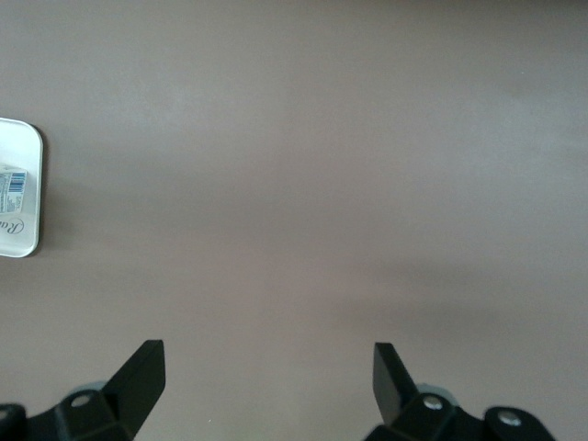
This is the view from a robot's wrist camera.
Point to the tray. Format: JSON
=> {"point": [18, 189]}
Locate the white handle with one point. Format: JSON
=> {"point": null}
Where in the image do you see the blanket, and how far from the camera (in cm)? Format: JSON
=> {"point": null, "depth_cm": null}
i need the depth for the surface at x=401, y=242
I need it in cm. Format: JSON
=> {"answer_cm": 58.2}
